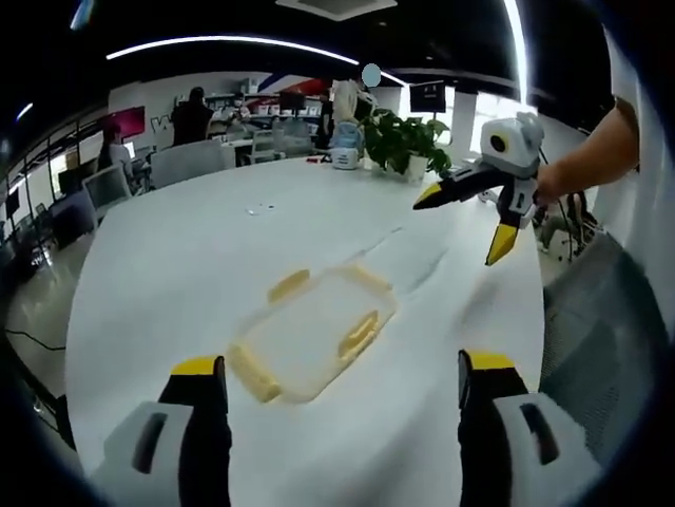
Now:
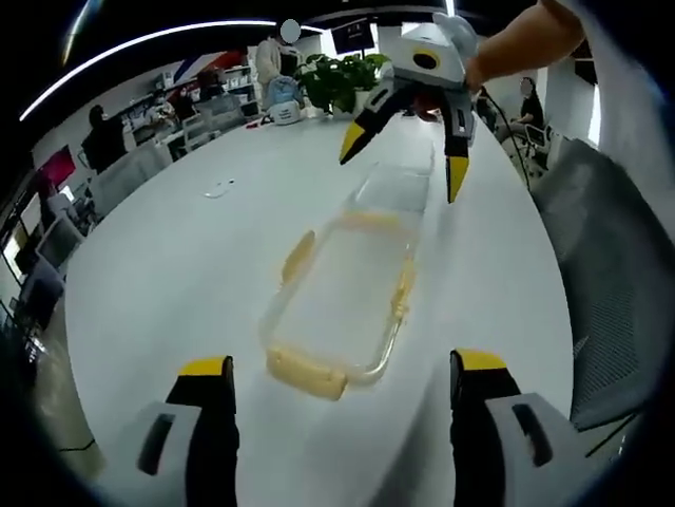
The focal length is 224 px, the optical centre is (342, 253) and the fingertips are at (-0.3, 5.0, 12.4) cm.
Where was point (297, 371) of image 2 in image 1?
[246, 367]
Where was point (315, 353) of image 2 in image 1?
[267, 362]
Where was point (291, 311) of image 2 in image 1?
[265, 325]
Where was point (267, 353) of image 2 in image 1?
[230, 345]
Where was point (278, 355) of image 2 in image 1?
[238, 349]
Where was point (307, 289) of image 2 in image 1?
[285, 314]
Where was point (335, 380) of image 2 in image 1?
[268, 385]
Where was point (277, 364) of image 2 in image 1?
[234, 356]
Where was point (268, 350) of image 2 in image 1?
[232, 343]
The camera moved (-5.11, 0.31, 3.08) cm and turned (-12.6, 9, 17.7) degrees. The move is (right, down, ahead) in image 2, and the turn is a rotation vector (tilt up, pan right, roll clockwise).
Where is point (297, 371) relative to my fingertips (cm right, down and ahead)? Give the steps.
Same point in image 1: (246, 367)
Lens distortion: too large to triangulate
Depth by eye ≈ 14.6 cm
Right of the camera ≈ -3.3 cm
Down from the camera ≈ 8.6 cm
From the fingertips = (right, down, depth) - fingertips = (-3.3, 8.6, 14.6) - (-0.3, 5.0, 12.4) = (-3.0, 3.6, 2.2) cm
If I closed now, would that point be between the fingertips? no
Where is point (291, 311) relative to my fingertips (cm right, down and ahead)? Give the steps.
Same point in image 1: (265, 325)
Lens distortion: small
Without the rotation = (265, 325) rotated by (12.6, -9, -17.7) degrees = (248, 302)
Parallax in x = 248 - 291 = -43 px
Pixels from centre = 248 - 342 = -94 px
Depth = (focal length * move right - pixels from centre * move ahead) / parallax = (224 * (-5.11) - (-94) * 3.08) / (-43) = (-1144.64 - (-289.52)) / (-43) = -855.12 / (-43) = 19.9 cm
Right of the camera ≈ -4.7 cm
Down from the camera ≈ 5.3 cm
From the fingertips = (right, down, depth) - fingertips = (-4.7, 5.3, 19.9) - (-0.3, 5.0, 12.4) = (-4.4, 0.3, 7.5) cm
If I closed now, would that point be between the fingertips? no
